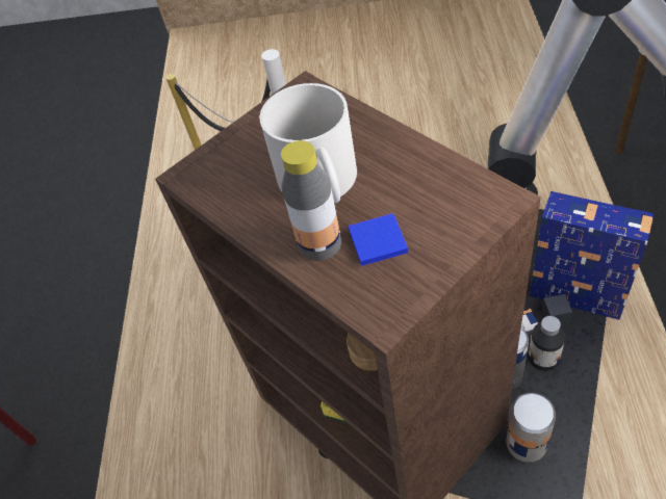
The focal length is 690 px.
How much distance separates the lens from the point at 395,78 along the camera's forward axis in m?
1.74

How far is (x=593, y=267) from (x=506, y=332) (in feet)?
1.22

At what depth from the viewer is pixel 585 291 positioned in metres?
1.21

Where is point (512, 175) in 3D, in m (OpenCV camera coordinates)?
(0.343, -0.142, 1.303)

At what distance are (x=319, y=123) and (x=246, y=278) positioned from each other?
224mm

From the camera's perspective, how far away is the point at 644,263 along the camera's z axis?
216.6 cm

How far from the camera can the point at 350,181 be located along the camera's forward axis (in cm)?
74.5

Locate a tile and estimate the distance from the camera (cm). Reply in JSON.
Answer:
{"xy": [378, 239], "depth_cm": 69.2}

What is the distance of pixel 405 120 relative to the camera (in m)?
1.64

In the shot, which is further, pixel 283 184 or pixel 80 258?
pixel 80 258

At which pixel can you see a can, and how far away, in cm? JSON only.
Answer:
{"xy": [530, 426], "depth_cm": 101.1}

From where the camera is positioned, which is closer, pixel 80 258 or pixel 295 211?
pixel 295 211

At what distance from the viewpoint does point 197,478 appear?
1.16 m

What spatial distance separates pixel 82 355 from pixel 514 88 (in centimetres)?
155.3

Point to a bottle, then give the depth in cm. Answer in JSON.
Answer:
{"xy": [546, 344], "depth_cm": 113.2}

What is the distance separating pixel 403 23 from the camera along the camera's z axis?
6.182 ft

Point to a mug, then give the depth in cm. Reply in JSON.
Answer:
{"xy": [311, 121], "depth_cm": 76.4}

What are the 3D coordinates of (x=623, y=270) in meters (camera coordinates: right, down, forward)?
(0.484, 0.035, 1.128)

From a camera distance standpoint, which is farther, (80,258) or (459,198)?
(80,258)

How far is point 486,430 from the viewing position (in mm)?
1065

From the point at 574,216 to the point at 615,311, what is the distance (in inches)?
9.11
